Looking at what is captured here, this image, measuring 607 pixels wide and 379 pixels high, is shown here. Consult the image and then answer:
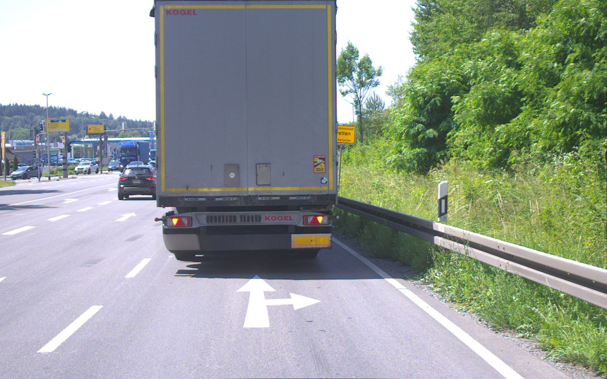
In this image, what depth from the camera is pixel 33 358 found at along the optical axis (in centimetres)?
871

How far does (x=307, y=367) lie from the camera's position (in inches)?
324

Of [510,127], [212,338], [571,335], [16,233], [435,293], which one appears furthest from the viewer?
[510,127]

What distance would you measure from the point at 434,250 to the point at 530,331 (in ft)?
18.8

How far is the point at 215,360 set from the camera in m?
8.60

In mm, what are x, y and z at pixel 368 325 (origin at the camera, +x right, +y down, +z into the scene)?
(650, 1349, 10488)

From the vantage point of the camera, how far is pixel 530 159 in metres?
26.3

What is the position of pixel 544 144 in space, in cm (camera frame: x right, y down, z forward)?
(556, -94, 2480)

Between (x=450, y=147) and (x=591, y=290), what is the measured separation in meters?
29.0

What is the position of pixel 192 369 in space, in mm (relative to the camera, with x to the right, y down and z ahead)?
(-833, 1386, 8236)

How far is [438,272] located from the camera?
14.5 meters

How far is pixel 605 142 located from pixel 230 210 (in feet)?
26.1

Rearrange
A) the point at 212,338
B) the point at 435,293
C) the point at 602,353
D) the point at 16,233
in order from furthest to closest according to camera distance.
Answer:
the point at 16,233
the point at 435,293
the point at 212,338
the point at 602,353

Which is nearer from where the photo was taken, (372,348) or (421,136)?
(372,348)

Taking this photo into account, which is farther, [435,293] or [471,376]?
[435,293]

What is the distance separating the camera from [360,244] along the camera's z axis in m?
21.1

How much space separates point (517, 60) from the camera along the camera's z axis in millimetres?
29279

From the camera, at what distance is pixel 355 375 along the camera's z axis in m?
7.92

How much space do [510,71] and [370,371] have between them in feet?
74.3

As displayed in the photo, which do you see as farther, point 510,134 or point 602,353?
point 510,134

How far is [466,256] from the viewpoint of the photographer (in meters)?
12.6

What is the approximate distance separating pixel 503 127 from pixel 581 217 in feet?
39.8

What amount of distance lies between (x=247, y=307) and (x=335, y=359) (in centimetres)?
327
